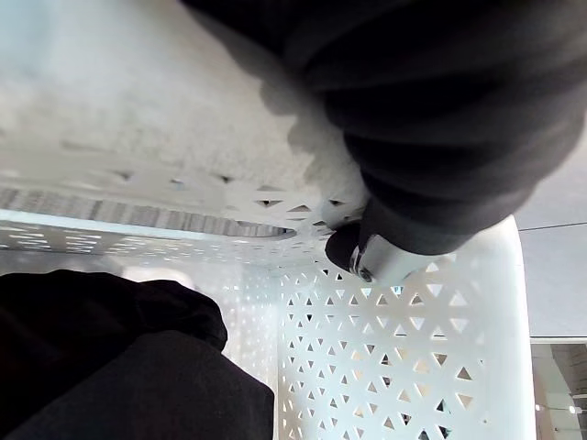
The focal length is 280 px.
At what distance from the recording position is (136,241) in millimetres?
141

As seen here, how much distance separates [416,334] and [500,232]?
2.26 inches

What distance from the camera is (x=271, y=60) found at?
0.046 metres

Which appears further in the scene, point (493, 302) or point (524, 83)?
point (493, 302)

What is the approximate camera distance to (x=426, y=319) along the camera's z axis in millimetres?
124

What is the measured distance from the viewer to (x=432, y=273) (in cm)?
12.2

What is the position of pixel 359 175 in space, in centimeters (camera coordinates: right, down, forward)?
(1.7, -1.5, 7.9)

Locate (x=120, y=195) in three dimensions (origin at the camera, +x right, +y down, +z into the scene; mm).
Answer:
(-48, -9, 75)

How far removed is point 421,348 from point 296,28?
13.2 cm

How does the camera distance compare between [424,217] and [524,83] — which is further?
[424,217]

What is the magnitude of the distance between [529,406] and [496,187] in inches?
3.56

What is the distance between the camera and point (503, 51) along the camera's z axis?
40 millimetres

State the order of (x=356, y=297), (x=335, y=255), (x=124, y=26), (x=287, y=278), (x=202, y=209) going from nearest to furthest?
(x=124, y=26)
(x=202, y=209)
(x=335, y=255)
(x=356, y=297)
(x=287, y=278)

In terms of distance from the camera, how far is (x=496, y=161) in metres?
0.055

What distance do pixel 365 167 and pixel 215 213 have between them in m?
0.050

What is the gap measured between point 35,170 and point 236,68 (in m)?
0.052

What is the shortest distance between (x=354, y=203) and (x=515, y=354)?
0.259ft

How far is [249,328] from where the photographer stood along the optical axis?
10.00 inches

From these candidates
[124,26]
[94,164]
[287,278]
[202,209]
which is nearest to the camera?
[124,26]

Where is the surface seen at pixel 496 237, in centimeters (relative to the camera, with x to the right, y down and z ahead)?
(7.4, 0.3, 10.5)

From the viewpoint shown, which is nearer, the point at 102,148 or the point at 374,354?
the point at 102,148

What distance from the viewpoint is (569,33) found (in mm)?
39

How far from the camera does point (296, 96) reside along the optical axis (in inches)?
2.08
